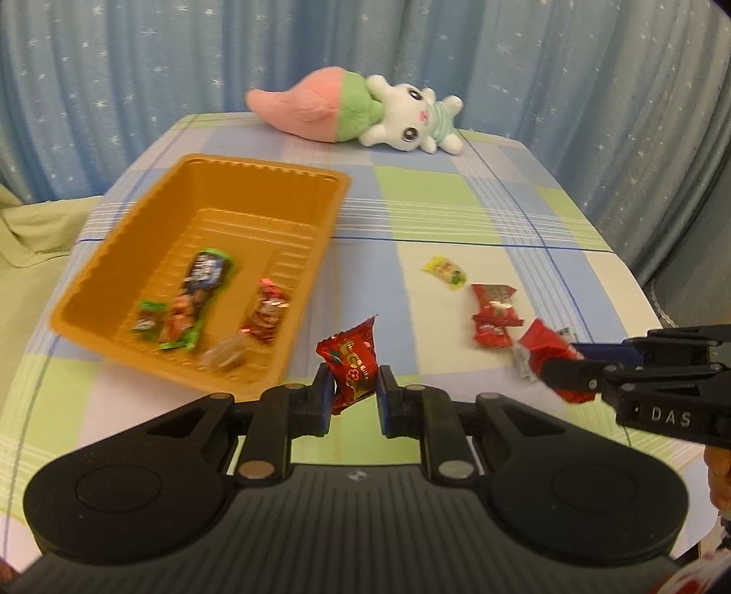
1. Say which is more distant from the camera: the spot at pixel x=589, y=287 or the spot at pixel x=87, y=128.
the spot at pixel x=87, y=128
2. How far would I have to move to get from the spot at pixel x=597, y=422 to the spot at pixel x=251, y=365 in a straight line?
333 mm
3. distance from camera to the spot at pixel x=247, y=260?
349 mm
4. Checking: how far is the spot at pixel x=597, y=422 from my camera right now?
255 mm
